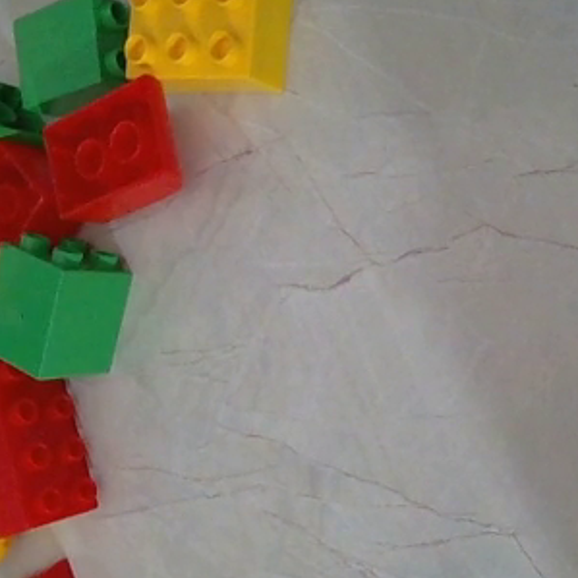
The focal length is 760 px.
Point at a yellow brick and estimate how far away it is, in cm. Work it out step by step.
Location: (209, 28)
Endpoints: (130, 28), (289, 28)
Size in pixels = 289 - 130 = 159 px
True size ≈ 5.1 cm
Distance = focal length · true size / size in pixels = 760 · 5.1 / 159 = 24.4 cm
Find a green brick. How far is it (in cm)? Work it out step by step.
Location: (55, 308)
Endpoints: (40, 378), (70, 240)
Size in pixels = √((70 - 40)² + (378 - 240)²) = 141 px
True size ≈ 4.7 cm
Distance = focal length · true size / size in pixels = 760 · 4.7 / 141 = 25.3 cm
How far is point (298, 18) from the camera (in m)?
0.23
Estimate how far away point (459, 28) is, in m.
0.21
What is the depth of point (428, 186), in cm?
21.6
